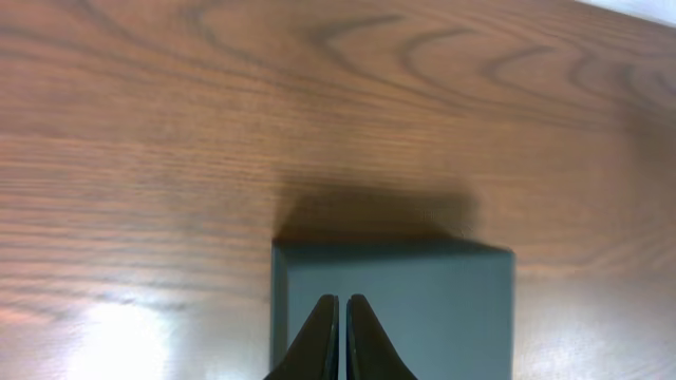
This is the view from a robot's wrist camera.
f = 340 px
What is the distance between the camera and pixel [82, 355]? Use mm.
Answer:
Its depth is about 270 mm.
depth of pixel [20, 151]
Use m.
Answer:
Around 0.252 m.
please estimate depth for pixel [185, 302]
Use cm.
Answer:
I'd estimate 29.3 cm.
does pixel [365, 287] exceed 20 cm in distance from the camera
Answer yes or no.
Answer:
Yes
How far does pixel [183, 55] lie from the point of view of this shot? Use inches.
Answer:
Close to 11.2 in.
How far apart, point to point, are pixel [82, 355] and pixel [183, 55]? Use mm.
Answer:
Looks like 255 mm.
